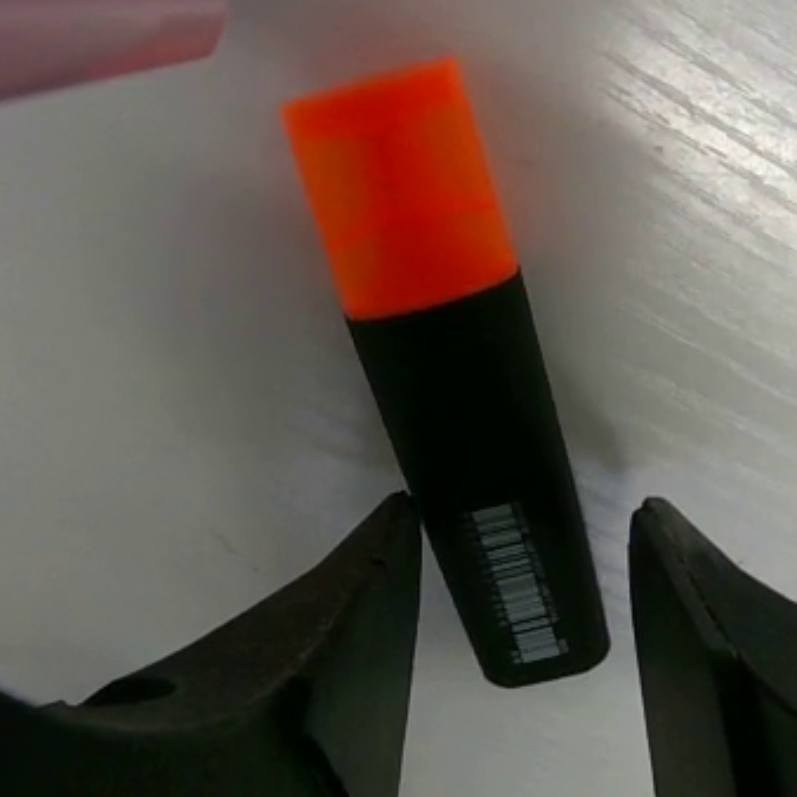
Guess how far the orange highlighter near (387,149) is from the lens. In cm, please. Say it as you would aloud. twelve centimetres
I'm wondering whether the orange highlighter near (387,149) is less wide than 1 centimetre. no
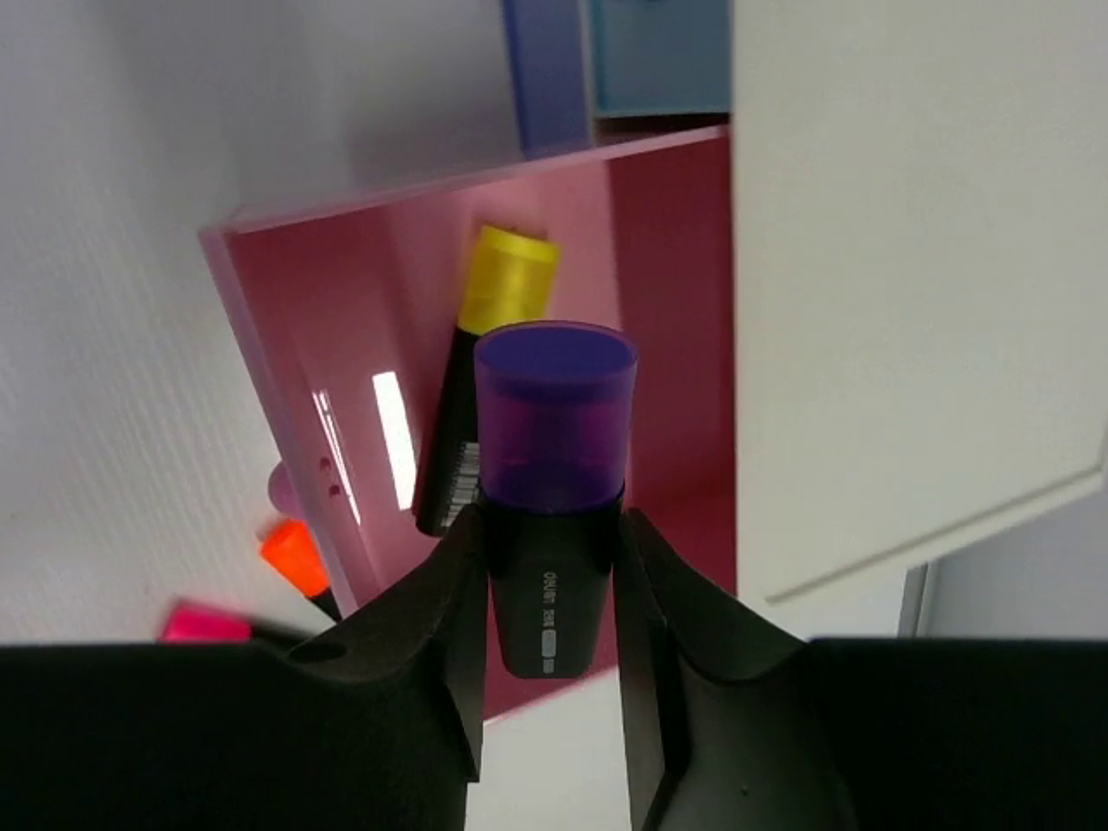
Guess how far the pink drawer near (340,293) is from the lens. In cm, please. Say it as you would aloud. twenty centimetres
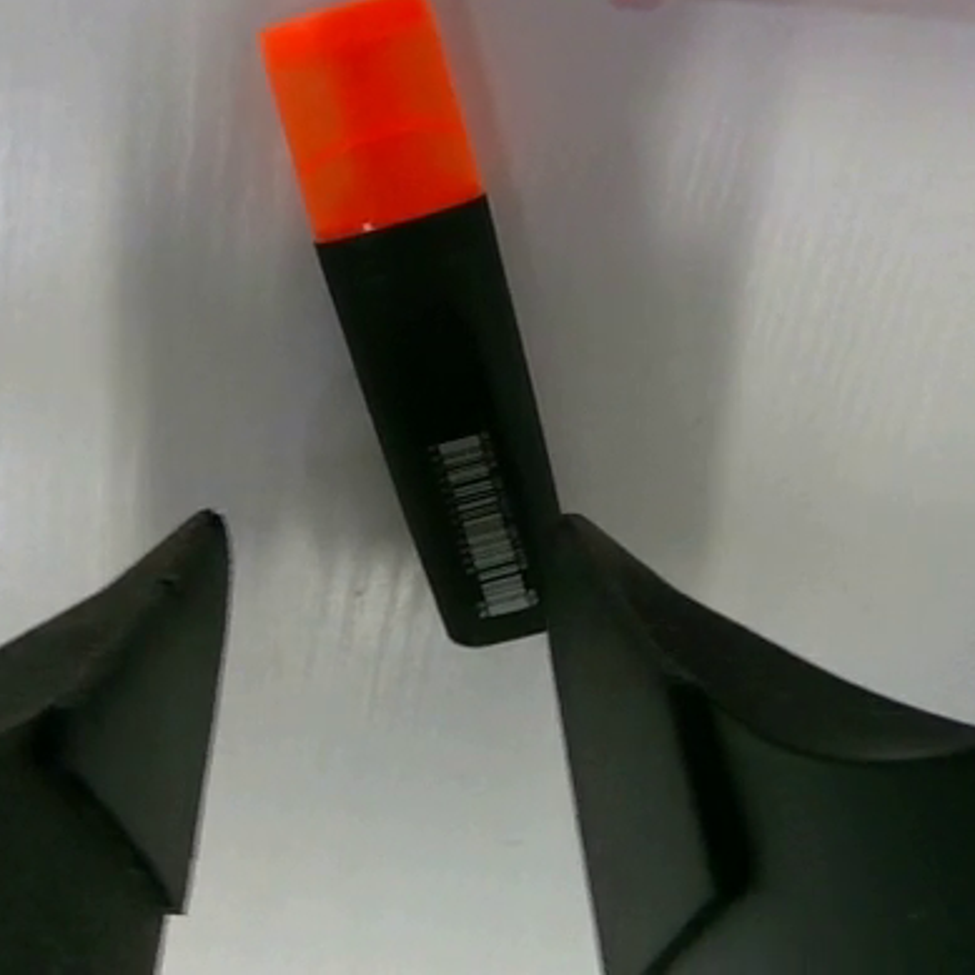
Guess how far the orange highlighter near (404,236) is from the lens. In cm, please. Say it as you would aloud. fifteen centimetres
